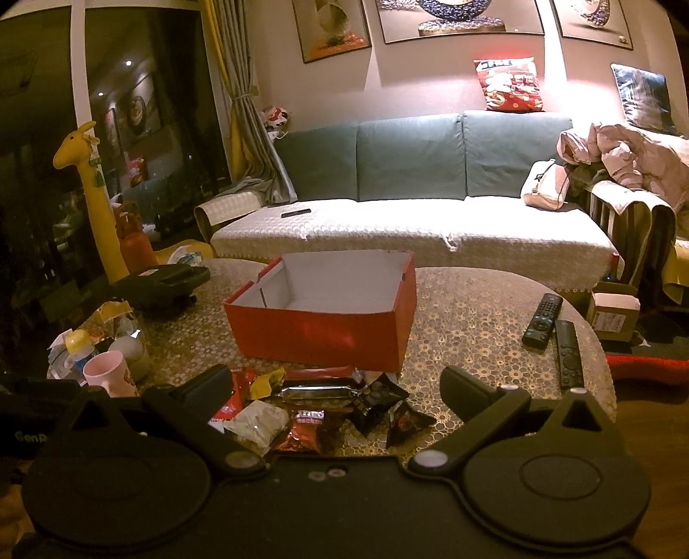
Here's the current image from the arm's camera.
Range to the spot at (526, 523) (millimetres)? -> 35 mm
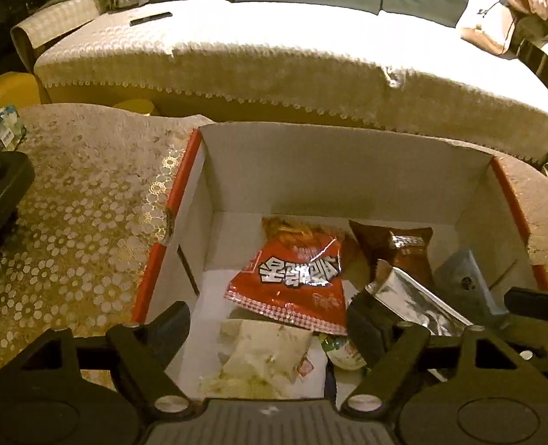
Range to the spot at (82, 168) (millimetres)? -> 403 mm
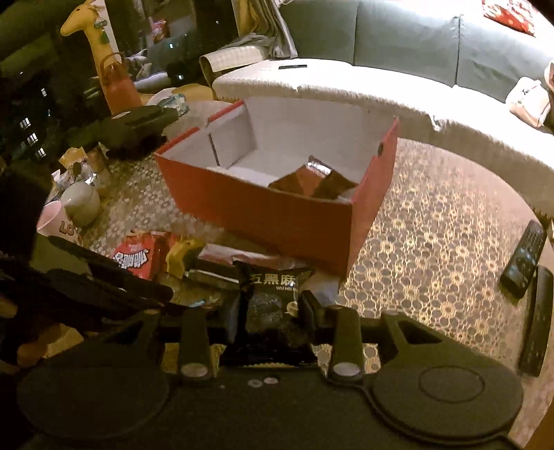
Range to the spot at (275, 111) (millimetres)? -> 412 mm
